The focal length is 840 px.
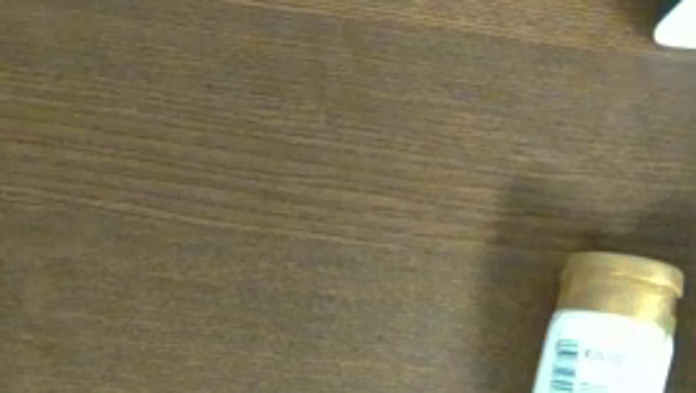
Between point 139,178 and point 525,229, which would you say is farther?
point 525,229

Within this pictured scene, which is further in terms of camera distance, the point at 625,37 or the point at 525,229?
the point at 625,37

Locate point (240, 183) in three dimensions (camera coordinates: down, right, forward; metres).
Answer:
(-0.006, -0.049, 0.374)

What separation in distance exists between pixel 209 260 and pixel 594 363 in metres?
0.17

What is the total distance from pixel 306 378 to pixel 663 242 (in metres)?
0.18

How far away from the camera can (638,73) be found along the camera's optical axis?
1.387 feet

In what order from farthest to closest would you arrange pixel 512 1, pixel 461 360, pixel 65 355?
pixel 512 1 > pixel 461 360 > pixel 65 355

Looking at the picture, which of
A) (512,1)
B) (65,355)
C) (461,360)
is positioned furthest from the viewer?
(512,1)

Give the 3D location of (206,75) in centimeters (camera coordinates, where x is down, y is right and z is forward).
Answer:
(-5.5, -6.5, 38.0)

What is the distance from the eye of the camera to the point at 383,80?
0.40 m

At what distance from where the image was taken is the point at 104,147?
0.36m

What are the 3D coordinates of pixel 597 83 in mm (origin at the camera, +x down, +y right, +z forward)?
(-54, 118, 417)

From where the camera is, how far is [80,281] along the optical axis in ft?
1.16

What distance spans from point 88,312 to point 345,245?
0.12m

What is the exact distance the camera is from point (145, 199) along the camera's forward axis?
0.36m

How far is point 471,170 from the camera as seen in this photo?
0.40 meters

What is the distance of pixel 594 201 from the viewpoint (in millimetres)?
406

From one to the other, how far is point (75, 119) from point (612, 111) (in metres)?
0.25

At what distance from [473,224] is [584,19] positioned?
0.387 feet

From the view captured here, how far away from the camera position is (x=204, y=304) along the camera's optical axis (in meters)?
0.36

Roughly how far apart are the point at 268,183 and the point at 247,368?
8.3 cm

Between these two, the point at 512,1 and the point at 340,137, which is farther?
the point at 512,1

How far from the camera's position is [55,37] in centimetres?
36.9
